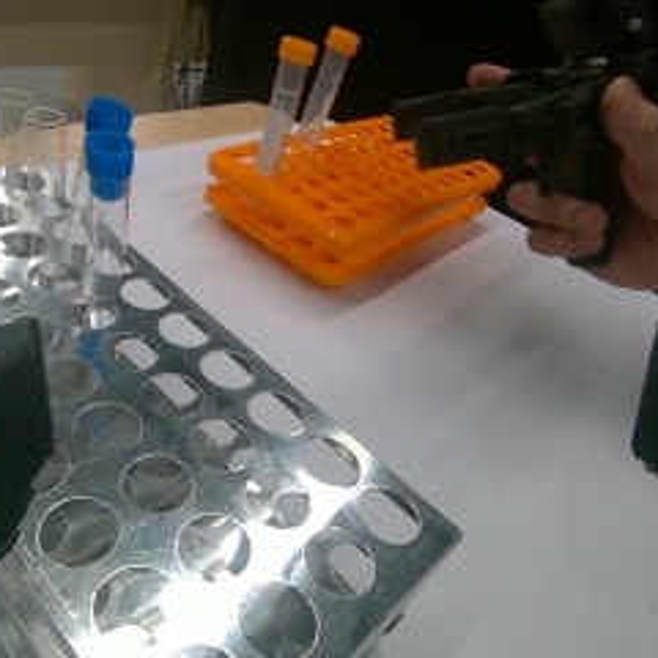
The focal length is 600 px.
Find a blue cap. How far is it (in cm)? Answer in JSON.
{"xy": [108, 143], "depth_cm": 19.6}
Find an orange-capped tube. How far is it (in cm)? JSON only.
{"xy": [297, 50], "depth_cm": 34.6}
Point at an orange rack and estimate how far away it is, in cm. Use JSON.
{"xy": [349, 204], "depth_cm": 38.5}
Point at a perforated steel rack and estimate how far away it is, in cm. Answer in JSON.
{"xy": [228, 538], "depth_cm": 15.2}
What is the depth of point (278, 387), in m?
0.20
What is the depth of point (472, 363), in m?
0.37
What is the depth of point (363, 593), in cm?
15.0
